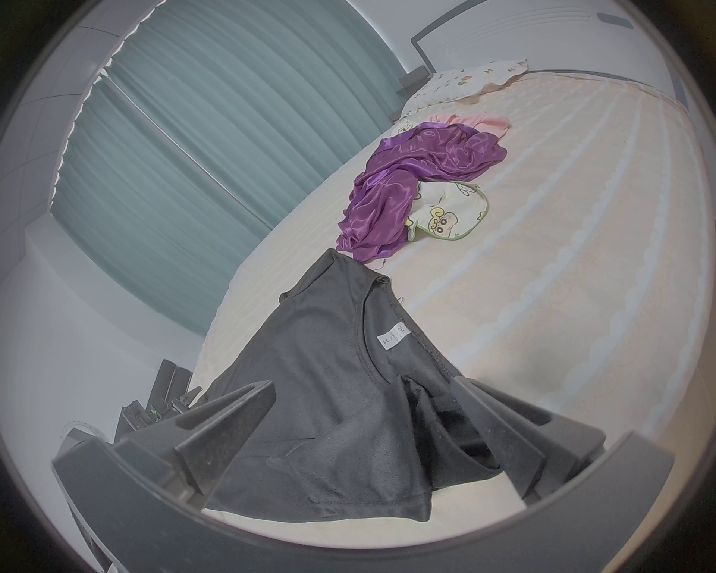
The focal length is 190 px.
How much more depth does point (225, 388) have than point (350, 307)? Answer in a sentence.

The range offset of point (225, 388) beyond point (350, 307) is 92 mm.

Give the 3D distance separating point (225, 388) and point (385, 172). Answer in a sentence.

The distance of point (225, 388) from point (385, 172) is about 535 mm.

What distance is there between point (350, 307) and point (319, 312)? Answer in a sentence.

Taking depth into account, point (350, 307) and point (319, 312) are 61 mm apart.

Work out whether point (480, 260) or point (471, 199) is the more distant one. Answer in a sentence.

Looking at point (480, 260) and point (471, 199), the one further back is point (471, 199).

Could you estimate how far point (385, 172) is from the camera? Answer in a sentence.

The depth of point (385, 172) is 262 mm.

Please tell me the depth of point (319, 312) as seen from the camera. Answer in a sentence.

The image puts point (319, 312) at a depth of 298 mm.

Work out how far point (413, 245) is from the camera's viewpoint. Answer in a sentence.

The camera is separated from point (413, 245) by 267 mm.

So how far is point (480, 260) from point (413, 245)? Answer in a sentence.

The Euclidean distance from point (480, 260) to point (413, 245) measures 101 mm.

